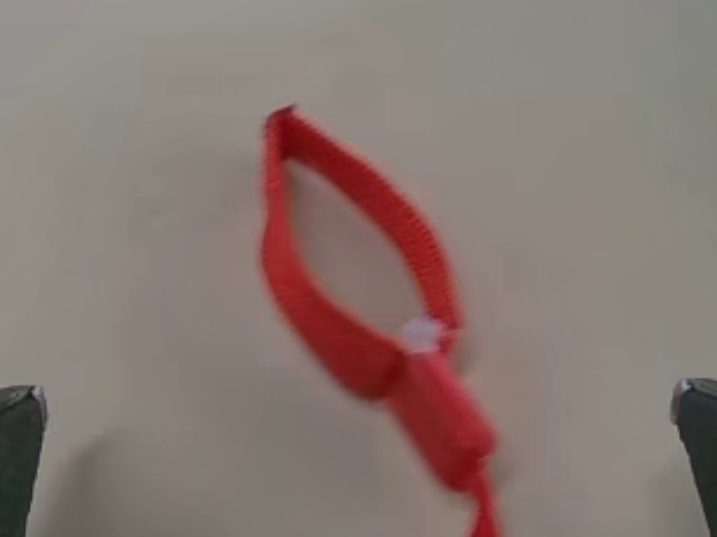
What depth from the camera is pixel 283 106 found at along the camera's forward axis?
15.1 centimetres

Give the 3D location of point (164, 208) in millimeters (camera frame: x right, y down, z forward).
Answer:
(-29, -9, 136)

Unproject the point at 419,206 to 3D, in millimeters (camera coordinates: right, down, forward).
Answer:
(9, -9, 145)

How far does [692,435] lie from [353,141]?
0.238 ft

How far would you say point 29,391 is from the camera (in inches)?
3.70

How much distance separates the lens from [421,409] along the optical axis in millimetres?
119

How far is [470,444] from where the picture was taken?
0.113 meters

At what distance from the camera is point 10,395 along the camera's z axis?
9.3 cm

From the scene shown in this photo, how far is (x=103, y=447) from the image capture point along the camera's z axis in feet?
0.372

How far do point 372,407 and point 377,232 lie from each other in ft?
0.097

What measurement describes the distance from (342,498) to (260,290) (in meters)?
0.033

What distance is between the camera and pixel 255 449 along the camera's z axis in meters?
0.118

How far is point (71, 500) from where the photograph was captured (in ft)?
0.353
